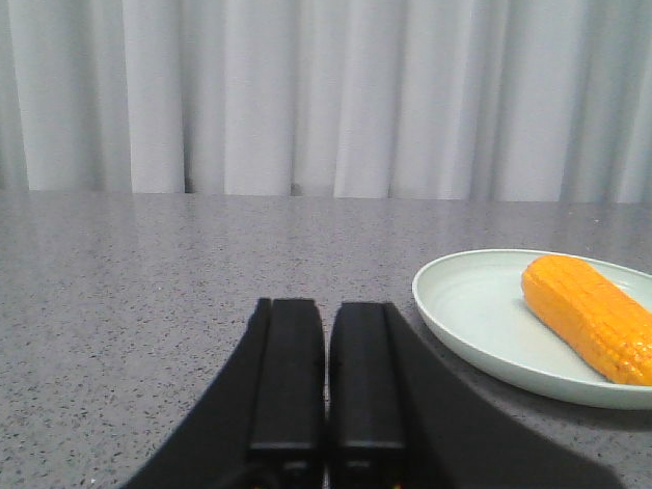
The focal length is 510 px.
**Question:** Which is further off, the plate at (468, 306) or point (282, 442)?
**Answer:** The plate at (468, 306).

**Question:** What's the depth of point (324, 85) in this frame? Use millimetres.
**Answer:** Roughly 692 millimetres.

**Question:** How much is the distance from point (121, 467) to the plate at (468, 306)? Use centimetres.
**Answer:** Roughly 25.6 centimetres.

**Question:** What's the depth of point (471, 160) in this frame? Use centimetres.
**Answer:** Roughly 71.6 centimetres.

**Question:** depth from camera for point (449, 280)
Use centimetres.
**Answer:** Roughly 41.0 centimetres.

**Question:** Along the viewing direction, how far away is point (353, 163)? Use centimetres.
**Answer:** Roughly 70.8 centimetres.

